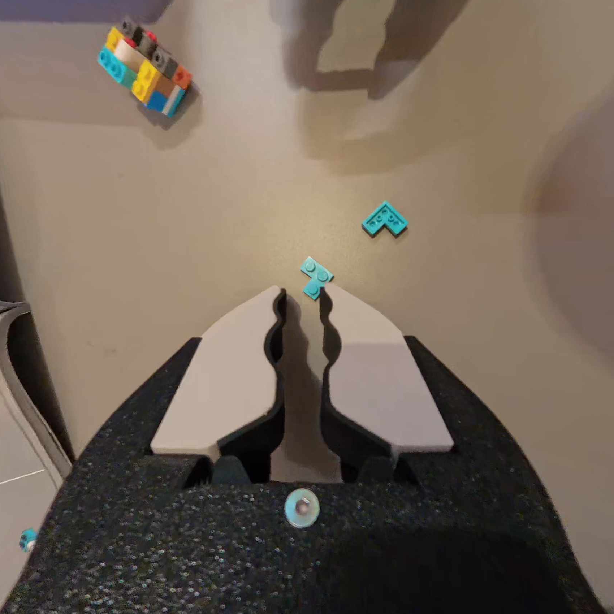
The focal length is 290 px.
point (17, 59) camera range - 17.1 cm
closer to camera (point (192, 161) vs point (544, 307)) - point (544, 307)
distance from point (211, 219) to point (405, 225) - 10.0 cm
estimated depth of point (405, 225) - 14.0 cm
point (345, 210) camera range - 14.9 cm
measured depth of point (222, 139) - 15.7 cm
